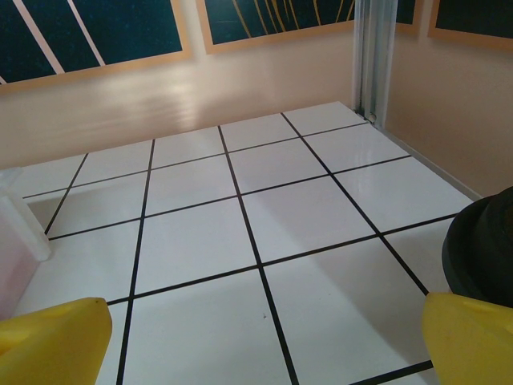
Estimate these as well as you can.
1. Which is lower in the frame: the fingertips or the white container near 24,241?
The fingertips.
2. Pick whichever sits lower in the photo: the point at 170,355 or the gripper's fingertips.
The point at 170,355.
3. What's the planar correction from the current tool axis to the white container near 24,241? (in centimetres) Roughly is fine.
Left: 20cm; down: 8cm.
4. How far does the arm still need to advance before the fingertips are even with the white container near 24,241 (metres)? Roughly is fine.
0.15m.
